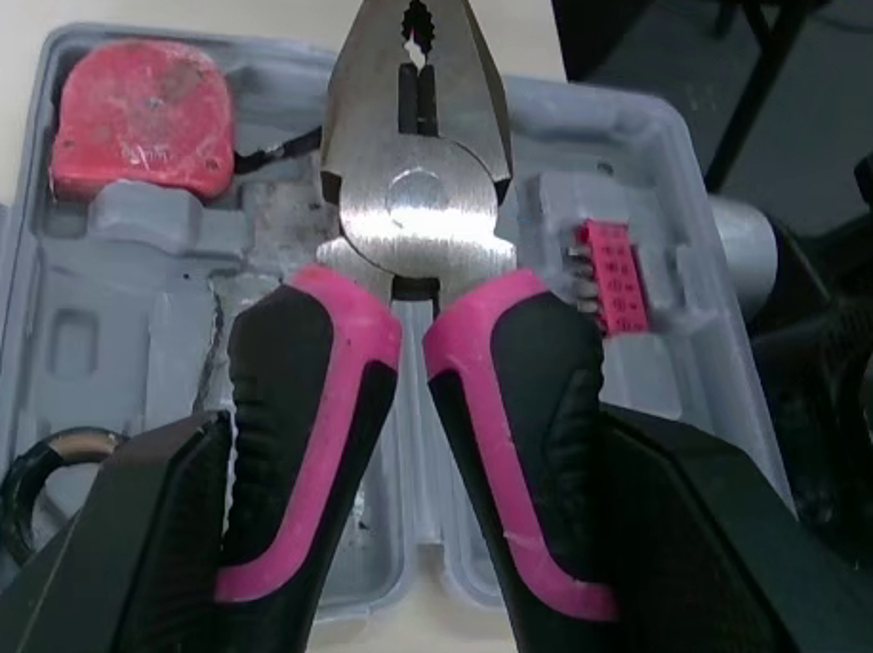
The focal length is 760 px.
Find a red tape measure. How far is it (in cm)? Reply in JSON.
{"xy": [134, 113], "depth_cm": 25.5}
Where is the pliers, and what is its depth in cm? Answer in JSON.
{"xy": [406, 235], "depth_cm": 10.5}
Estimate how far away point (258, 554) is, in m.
0.088
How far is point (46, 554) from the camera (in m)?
0.068
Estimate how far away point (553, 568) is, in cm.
8.4
